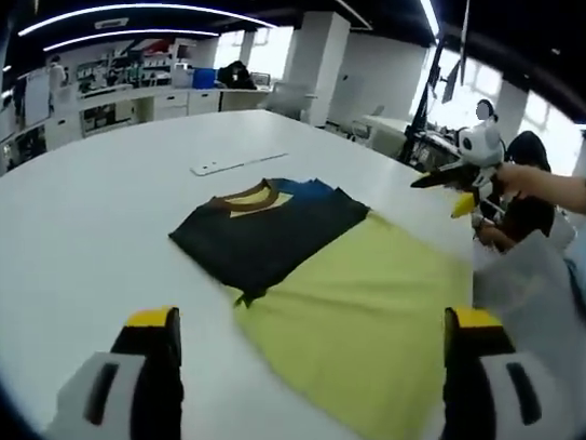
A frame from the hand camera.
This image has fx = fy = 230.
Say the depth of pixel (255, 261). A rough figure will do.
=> 0.28 m.
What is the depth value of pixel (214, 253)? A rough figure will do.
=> 0.28 m.
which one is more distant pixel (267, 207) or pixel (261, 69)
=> Pixel (261, 69).
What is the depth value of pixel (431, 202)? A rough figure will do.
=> 0.58 m.
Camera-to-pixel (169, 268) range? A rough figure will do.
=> 0.25 m.
